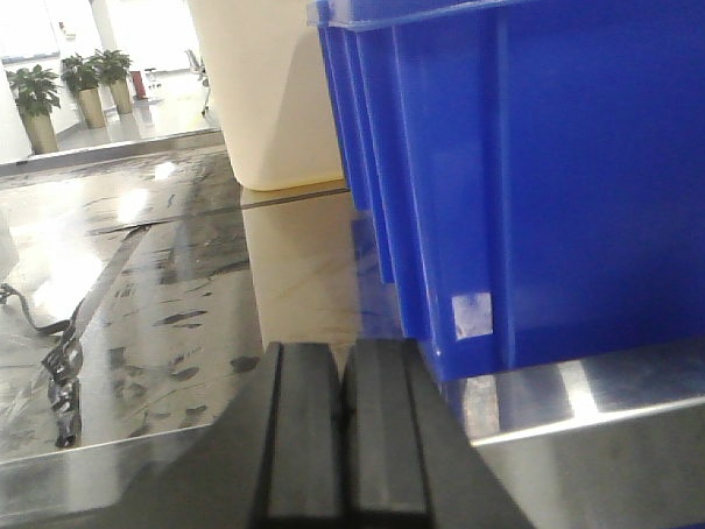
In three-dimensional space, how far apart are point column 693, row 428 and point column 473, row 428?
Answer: Approximately 7.5 centimeters.
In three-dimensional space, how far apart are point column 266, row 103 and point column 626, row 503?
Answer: Approximately 43.8 centimeters.
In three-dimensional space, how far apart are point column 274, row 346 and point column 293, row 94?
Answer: Approximately 45.9 centimeters.
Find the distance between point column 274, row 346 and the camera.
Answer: Approximately 11.1 centimeters.
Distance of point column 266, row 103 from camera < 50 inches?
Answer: Yes.
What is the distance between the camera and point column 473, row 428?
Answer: Approximately 21.0 centimeters.
